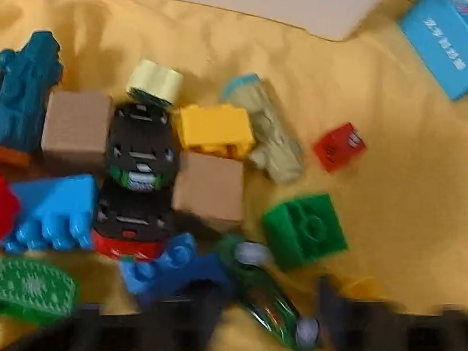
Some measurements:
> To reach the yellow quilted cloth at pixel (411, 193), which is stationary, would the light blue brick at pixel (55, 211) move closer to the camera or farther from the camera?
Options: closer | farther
farther
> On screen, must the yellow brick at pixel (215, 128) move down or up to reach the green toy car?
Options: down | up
down
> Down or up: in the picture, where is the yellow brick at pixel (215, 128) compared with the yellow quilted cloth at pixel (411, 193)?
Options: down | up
up
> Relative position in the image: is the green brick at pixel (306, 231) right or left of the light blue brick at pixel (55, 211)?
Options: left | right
right
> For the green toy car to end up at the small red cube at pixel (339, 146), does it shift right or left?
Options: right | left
right
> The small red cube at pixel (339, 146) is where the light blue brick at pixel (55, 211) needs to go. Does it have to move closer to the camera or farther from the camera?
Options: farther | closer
farther
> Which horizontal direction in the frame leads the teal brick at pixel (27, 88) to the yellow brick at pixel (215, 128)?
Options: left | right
right
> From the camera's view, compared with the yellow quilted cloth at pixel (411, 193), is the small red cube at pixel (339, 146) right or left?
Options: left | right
left
